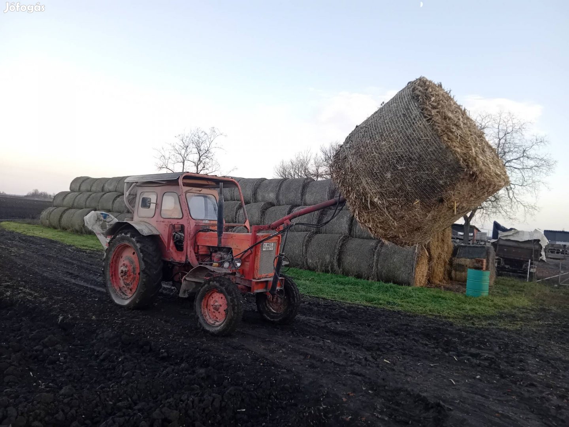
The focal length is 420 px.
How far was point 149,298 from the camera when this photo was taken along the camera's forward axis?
6777 mm

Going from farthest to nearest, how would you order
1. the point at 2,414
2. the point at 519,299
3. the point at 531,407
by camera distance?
the point at 519,299, the point at 531,407, the point at 2,414

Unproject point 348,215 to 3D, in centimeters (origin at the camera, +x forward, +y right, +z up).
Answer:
(1265, 192, -7)

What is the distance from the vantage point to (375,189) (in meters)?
4.77

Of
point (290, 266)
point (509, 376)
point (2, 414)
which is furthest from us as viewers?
point (290, 266)

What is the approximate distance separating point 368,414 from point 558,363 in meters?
3.52

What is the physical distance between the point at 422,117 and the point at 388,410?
2.99 meters

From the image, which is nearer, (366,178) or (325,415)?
(325,415)

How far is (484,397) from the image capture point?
4406mm

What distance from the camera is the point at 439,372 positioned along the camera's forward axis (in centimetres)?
507

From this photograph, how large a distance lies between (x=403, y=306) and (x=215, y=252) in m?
4.36

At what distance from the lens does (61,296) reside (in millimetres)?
7457

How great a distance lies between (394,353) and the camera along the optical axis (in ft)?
18.4

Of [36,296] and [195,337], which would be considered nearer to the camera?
[195,337]

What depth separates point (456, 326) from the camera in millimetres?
7422

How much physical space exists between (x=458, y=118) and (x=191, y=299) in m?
5.54

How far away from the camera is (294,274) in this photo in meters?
11.9

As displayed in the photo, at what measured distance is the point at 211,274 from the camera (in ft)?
20.5

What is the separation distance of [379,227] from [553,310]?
7252 millimetres

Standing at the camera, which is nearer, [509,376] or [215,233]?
[509,376]

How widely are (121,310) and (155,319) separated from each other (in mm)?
795

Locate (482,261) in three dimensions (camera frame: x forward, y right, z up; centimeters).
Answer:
(1219, 574, -139)

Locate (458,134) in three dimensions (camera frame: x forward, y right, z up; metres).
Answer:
(4.53, 1.87, 0.85)
